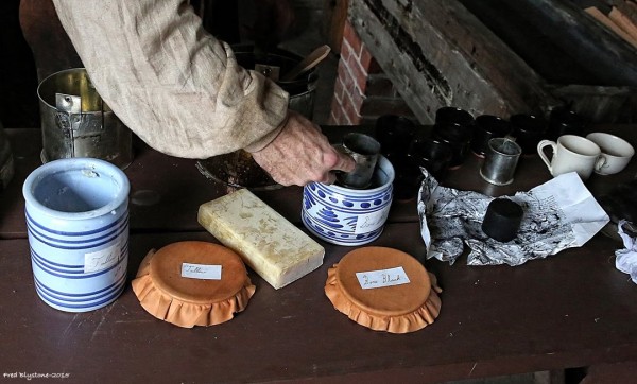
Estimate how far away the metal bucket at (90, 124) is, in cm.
96.2
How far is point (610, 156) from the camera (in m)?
1.244
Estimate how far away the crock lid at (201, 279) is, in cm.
80.9
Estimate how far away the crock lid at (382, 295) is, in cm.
85.1
